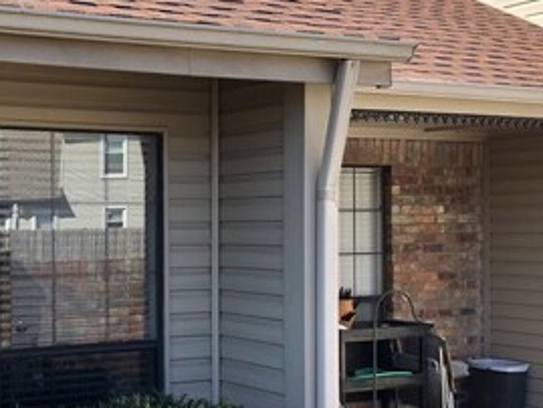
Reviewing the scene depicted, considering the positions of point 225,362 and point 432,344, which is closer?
point 225,362

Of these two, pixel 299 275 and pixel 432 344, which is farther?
pixel 432 344

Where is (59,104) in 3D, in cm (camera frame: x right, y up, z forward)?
(-124, 59, 603)

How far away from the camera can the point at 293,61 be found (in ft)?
18.2

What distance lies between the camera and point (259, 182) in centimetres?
614

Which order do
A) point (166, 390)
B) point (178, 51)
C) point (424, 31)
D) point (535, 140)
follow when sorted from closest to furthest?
1. point (178, 51)
2. point (166, 390)
3. point (424, 31)
4. point (535, 140)

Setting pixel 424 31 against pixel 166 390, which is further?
pixel 424 31

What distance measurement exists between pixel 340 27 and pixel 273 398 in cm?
212

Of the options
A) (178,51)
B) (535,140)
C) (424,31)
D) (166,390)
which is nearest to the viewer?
(178,51)

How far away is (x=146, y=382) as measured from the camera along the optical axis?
628 cm

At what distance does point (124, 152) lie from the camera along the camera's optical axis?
6310 mm

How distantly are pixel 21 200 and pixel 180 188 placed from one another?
1.02 metres

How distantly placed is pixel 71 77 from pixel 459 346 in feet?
16.5

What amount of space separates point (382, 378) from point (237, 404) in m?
2.46

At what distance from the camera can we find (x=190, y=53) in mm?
5257

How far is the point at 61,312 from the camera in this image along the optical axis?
603cm

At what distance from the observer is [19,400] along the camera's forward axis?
19.1ft

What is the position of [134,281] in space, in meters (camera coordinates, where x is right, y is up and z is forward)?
(-0.84, -0.47, 6.31)

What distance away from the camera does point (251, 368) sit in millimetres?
6196

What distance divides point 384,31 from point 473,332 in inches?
153

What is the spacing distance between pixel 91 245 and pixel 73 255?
0.45 feet

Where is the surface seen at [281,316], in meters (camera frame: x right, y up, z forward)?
(0.05, -0.63, 5.92)

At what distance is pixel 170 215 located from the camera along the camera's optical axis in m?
6.37
